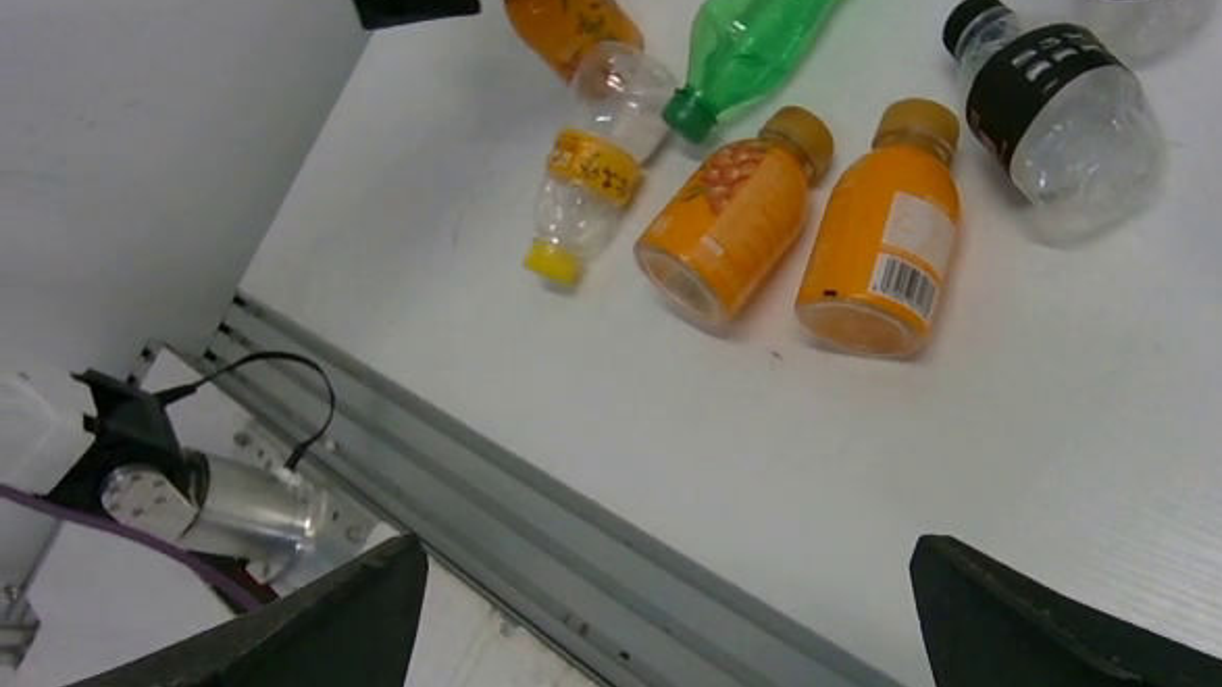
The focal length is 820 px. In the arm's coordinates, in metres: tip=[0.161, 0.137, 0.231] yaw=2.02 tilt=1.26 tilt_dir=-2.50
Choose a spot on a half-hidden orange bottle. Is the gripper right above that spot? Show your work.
Half-hidden orange bottle: pixel (877, 273)
Spot straight below the gripper: (967, 656)
Error right in the image ≈ -0.005 m
Error up in the image ≈ 0.156 m
Image right, in the arm's axes = (cos(yaw), sin(yaw)) = (cos(2.02), sin(2.02)) = (-0.434, 0.901)
Image up, in the arm's axes = (-sin(yaw), cos(yaw)) = (-0.901, -0.434)
Move = error right × image right + error up × image up = -0.005 × (-0.434, 0.901) + 0.156 × (-0.901, -0.434) = (-0.138, -0.072) m
Target = tip + move = (0.161, 0.137) + (-0.138, -0.072) = (0.023, 0.065) m
Length of the move = √((-0.138)² + (-0.072)²) = 0.156 m
Lined up (within 0.02 m)? 0.156 ≥ 0.02, so no
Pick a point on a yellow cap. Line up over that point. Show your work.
Yellow cap: pixel (798, 128)
Spot straight below the gripper: (967, 656)
Error right in the image ≈ -0.042 m
Error up in the image ≈ 0.267 m
Image right, in the arm's axes = (cos(yaw), sin(yaw)) = (cos(2.02), sin(2.02)) = (-0.434, 0.901)
Image up, in the arm's axes = (-sin(yaw), cos(yaw)) = (-0.901, -0.434)
Move = error right × image right + error up × image up = -0.042 × (-0.434, 0.901) + 0.267 × (-0.901, -0.434) = (-0.222, -0.154) m
Target = tip + move = (0.161, 0.137) + (-0.222, -0.154) = (-0.061, -0.017) m
Length of the move = √((-0.222)² + (-0.154)²) = 0.270 m
Lined up before the move (within 0.02 m)? 0.270 ≥ 0.02, so no
